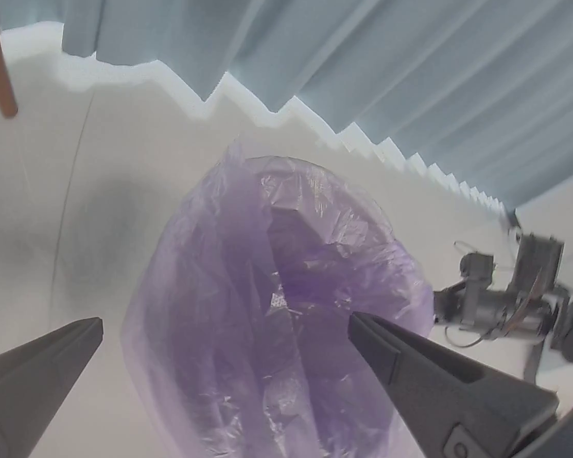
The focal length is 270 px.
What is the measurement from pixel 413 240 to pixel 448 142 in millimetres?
419

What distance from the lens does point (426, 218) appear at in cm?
87.7

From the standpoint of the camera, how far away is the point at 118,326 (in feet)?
0.913

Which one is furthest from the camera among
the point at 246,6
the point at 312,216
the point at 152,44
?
the point at 152,44

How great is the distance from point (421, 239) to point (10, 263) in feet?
3.089

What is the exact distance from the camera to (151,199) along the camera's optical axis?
35.5 cm

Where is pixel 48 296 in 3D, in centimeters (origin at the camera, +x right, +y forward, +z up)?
(-27.1, 23.3, -9.2)

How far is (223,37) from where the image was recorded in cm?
35.0

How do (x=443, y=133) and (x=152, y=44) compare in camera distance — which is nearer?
(x=152, y=44)

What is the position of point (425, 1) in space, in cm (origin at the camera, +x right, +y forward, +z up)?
(29.8, 38.7, 41.2)

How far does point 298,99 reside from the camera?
0.641 metres

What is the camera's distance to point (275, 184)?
19.7 cm

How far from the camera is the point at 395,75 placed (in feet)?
1.713

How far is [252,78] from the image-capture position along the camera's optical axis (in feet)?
1.673

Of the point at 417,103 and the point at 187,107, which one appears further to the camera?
the point at 417,103

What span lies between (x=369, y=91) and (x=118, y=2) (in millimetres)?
538

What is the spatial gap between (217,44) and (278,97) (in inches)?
7.74

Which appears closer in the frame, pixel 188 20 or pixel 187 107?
pixel 188 20

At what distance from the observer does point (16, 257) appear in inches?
8.51

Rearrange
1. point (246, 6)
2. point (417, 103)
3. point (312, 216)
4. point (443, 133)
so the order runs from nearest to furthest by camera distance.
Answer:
1. point (312, 216)
2. point (246, 6)
3. point (417, 103)
4. point (443, 133)

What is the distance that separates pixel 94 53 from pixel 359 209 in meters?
0.524

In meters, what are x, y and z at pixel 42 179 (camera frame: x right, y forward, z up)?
(-0.323, 0.257, 0.057)

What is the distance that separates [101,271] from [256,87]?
47.2cm
